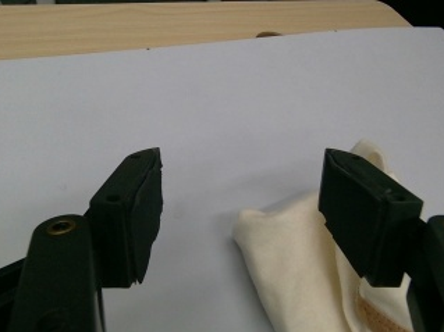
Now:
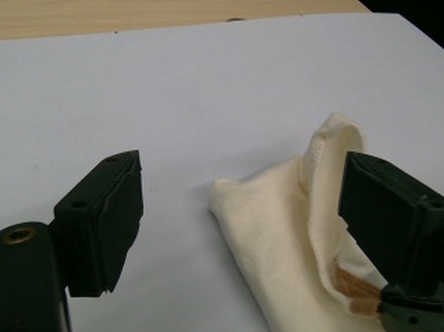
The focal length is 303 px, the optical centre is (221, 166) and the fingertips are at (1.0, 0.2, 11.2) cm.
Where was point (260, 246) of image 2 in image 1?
[286, 285]
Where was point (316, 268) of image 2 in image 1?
[342, 306]
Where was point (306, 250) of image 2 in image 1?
[332, 291]
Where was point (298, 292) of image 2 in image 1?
out of view
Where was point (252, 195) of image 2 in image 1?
[279, 230]
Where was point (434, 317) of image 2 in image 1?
out of view
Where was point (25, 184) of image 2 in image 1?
[55, 205]
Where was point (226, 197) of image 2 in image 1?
[252, 231]
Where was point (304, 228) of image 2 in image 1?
[332, 266]
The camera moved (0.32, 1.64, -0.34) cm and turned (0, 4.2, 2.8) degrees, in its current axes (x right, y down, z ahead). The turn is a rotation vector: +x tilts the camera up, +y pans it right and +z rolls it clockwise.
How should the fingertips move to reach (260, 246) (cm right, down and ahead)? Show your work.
Match in image 1: (286, 285)
Lens distortion: small
Corrected for the turn = (286, 285) rotated by (0, -4.2, -2.8) degrees = (269, 281)
Parallax in y = 281 − 246 = 35 px
Pixels from centre = 281 − 166 = 115 px
Depth = (focal length × move down − pixels from centre × move ahead) ÷ parallax = (303 × 1.64 − 115 × (-0.34)) ÷ 35 = (496.92 − (-39.1)) ÷ 35 = 536.02 ÷ 35 = 15.3 cm
Right of the camera = (x − centre x) × depth ÷ focal length = (260 − 221) × 15.3 ÷ 303 = 2.0 cm
Down from the camera = (y − centre y) × depth ÷ focal length = (246 − 166) × 15.3 ÷ 303 = 4.0 cm
From the fingertips = (right, down, depth) − fingertips = (2.0, 4.0, 15.3) − (1.0, 0.2, 11.2) = (1.0, 3.8, 4.1) cm
Between the fingers? no
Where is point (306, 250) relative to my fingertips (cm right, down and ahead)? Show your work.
Match in image 1: (332, 291)
Lens distortion: small
Corrected for the turn = (332, 291) rotated by (0, -4.2, -2.8) degrees = (313, 283)
Parallax in y = 283 − 250 = 33 px
Pixels from centre = 283 − 166 = 117 px
Depth = (focal length × move down − pixels from centre × move ahead) ÷ parallax = (303 × 1.64 − 117 × (-0.34)) ÷ 33 = (496.92 − (-39.78)) ÷ 33 = 536.7 ÷ 33 = 16.3 cm
Right of the camera = (x − centre x) × depth ÷ focal length = (306 − 221) × 16.3 ÷ 303 = 4.6 cm
Down from the camera = (y − centre y) × depth ÷ focal length = (250 − 166) × 16.3 ÷ 303 = 4.5 cm
From the fingertips = (right, down, depth) − fingertips = (4.6, 4.5, 16.3) − (1.0, 0.2, 11.2) = (3.6, 4.3, 5.1) cm
Between the fingers? no
